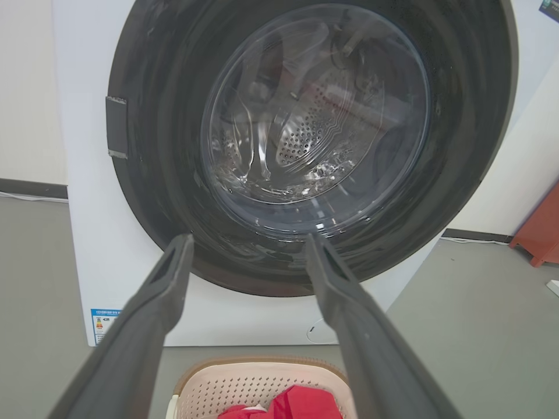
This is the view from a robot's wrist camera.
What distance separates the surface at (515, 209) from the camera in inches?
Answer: ~49.1 in
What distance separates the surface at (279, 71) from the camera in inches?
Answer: ~13.2 in
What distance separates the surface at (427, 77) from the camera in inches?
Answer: ~13.8 in
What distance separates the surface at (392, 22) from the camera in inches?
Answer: ~12.1 in
